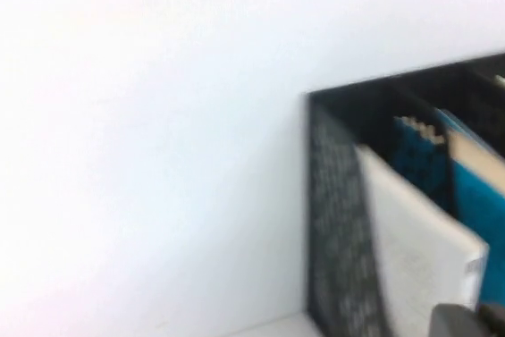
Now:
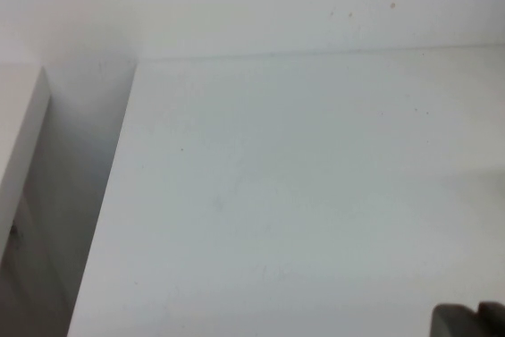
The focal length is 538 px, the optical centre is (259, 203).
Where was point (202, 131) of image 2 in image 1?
out of view
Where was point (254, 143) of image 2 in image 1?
out of view
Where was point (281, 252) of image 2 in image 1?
out of view
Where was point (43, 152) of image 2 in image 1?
out of view
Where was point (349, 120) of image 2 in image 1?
out of view
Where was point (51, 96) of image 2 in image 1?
out of view
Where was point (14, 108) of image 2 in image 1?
out of view
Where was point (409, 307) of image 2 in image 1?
out of view
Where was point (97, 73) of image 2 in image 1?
out of view
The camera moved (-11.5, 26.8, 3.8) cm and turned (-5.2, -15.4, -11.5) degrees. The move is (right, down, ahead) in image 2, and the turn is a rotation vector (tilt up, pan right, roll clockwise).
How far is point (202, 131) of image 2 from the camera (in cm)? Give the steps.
Same point in image 1: out of view, so can't triangulate
Estimated depth ≈ 44.3 cm
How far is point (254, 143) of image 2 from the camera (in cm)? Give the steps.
Same point in image 1: out of view, so can't triangulate
Estimated depth ≈ 43.1 cm
